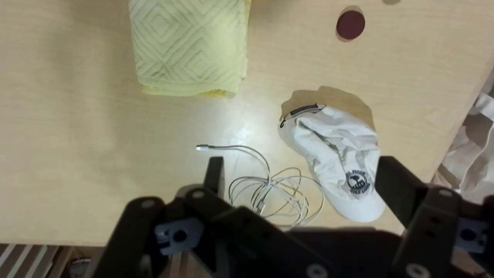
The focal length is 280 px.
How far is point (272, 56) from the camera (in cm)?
44.4
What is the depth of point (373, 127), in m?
0.519
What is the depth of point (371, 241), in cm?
9.1
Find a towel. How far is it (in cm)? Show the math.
Position in the image: (188, 42)
Opposite edges: (132, 49), (246, 49)
Apparent size = 246 - 132 = 114 px
Actual size ≈ 16.8 cm
Distance from the camera = focal length · actual size / apparent size = 280 · 16.8 / 114 = 41.3 cm
